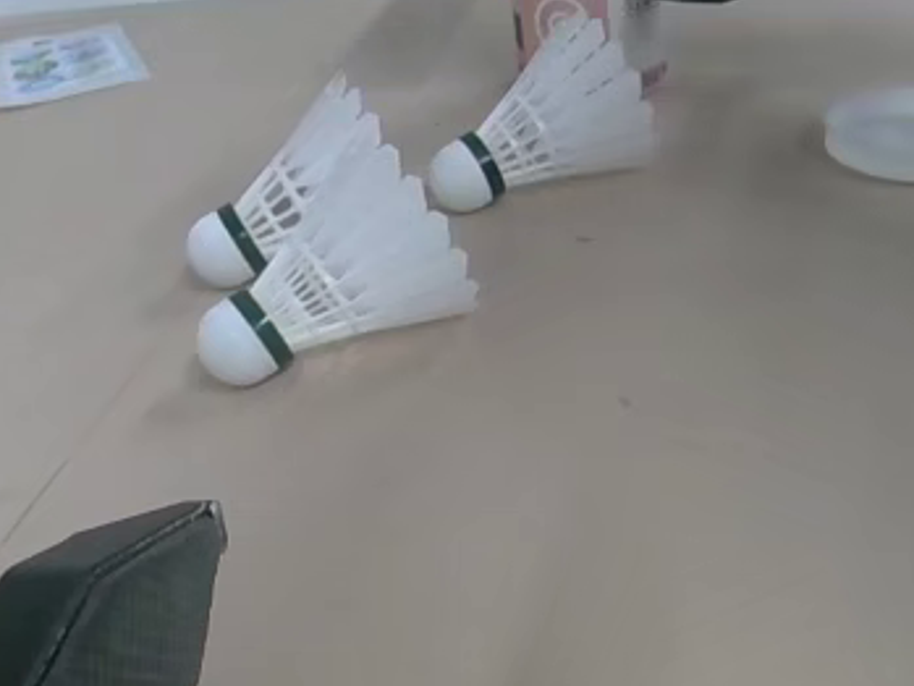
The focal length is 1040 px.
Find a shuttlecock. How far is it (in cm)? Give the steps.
Pixel: (234, 239)
Endpoints: (201, 277), (363, 105)
Apparent size = √((363 - 201)² + (277 - 105)²) = 236 px
Actual size ≈ 8.2 cm
Depth = focal length · actual size / apparent size = 1040 · 8.2 / 236 = 36.1 cm
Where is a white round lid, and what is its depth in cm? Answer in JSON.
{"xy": [896, 134], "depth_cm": 38.9}
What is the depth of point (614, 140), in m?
0.38
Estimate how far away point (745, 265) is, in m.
0.33
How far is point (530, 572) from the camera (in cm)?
23.1
